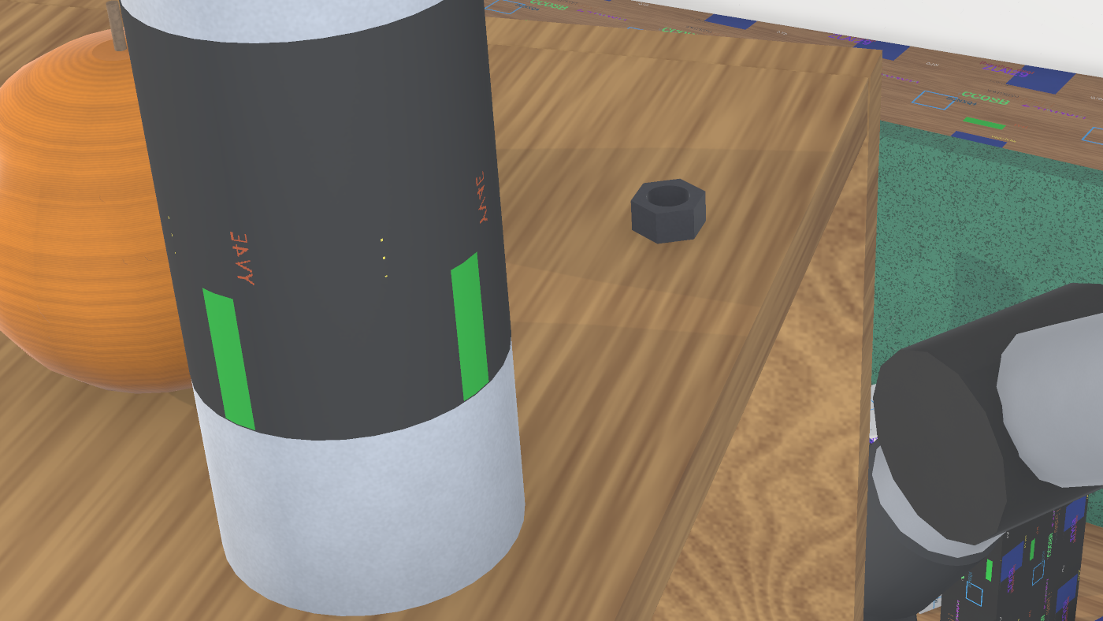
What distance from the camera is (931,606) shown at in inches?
48.21

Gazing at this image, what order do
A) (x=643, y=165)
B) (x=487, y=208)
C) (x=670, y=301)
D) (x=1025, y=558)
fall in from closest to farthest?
(x=487, y=208) < (x=670, y=301) < (x=643, y=165) < (x=1025, y=558)

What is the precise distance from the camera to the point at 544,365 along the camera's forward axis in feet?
1.395

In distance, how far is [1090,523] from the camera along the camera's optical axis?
4.234 ft

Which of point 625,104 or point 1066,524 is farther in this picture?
point 1066,524

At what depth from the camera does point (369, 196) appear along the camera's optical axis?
1.027 ft

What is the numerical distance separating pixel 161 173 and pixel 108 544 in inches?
3.61

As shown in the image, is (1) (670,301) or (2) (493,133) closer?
(2) (493,133)

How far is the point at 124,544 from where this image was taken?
0.380 m

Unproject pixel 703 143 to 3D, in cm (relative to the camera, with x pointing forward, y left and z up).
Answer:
(51.1, -4.0, 4.4)

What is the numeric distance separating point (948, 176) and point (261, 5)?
3.212ft

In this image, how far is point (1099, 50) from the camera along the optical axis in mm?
3706

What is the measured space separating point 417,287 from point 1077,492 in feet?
1.705

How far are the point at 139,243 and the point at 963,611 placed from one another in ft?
2.701

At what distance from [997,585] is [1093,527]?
231 mm

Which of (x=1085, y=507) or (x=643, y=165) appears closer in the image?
(x=643, y=165)

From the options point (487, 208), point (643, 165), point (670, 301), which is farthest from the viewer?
point (643, 165)

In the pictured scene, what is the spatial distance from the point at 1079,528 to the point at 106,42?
85.3cm

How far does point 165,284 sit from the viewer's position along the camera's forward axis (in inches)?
15.06

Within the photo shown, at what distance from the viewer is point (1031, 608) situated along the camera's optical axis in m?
1.125

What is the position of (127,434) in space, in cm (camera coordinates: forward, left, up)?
(41.2, 9.0, -2.6)

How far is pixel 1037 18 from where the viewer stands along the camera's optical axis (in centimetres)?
373.8

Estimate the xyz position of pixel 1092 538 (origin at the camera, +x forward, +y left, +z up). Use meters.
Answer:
(1.277, -0.357, -0.151)
